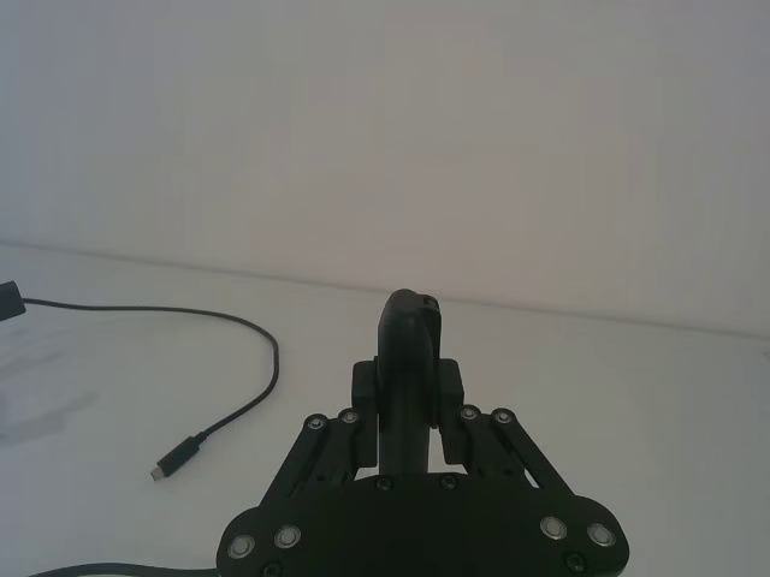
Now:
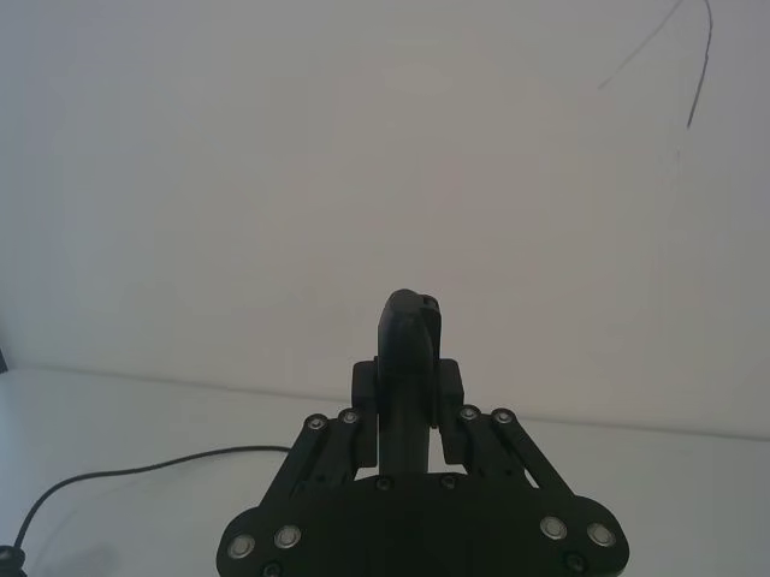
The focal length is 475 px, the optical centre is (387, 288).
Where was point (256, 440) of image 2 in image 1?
[210, 304]
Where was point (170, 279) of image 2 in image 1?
[115, 133]
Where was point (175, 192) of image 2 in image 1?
[119, 28]
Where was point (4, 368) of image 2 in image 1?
out of view
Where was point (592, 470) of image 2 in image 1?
[544, 342]
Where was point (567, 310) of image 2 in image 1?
[536, 191]
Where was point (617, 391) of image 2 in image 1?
[574, 277]
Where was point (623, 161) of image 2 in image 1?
[613, 30]
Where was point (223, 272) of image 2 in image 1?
[175, 128]
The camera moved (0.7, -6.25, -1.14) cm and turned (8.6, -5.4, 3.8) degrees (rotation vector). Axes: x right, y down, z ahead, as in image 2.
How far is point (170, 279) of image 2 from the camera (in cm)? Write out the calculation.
Same point in image 1: (115, 133)
Lens distortion: small
Corrected for the turn = (115, 133) rotated by (-8.6, 5.4, -3.8) degrees = (173, 229)
Parallax in y = 229 - 279 = -50 px
Pixels from centre = 229 - 288 = -59 px
Depth = (focal length × move down - pixels from centre × move ahead) / parallax = (475 × (-6.25) - (-59) × (-1.14)) / (-50) = (-2968.75 - 67.26) / (-50) = -3036.01 / (-50) = 60.7 cm
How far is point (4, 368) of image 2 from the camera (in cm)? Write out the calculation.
Same point in image 1: out of view, so can't triangulate
Estimated depth ≈ 70.6 cm
